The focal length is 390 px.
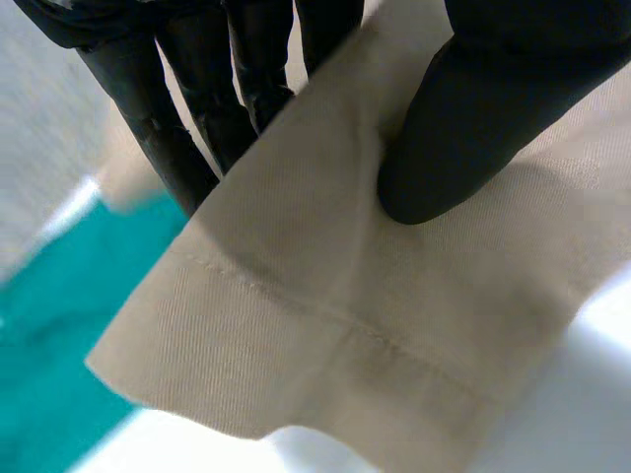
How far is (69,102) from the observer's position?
56.8cm

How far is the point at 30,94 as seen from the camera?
1.767ft

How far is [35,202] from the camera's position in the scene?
1.928 ft

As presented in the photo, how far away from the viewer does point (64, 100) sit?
1.845 ft

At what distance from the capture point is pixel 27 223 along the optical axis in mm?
592

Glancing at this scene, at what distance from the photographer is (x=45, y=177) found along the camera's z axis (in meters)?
0.585

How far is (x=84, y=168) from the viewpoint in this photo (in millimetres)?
609

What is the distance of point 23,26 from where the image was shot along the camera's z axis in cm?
50.9

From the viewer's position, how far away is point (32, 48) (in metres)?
0.523
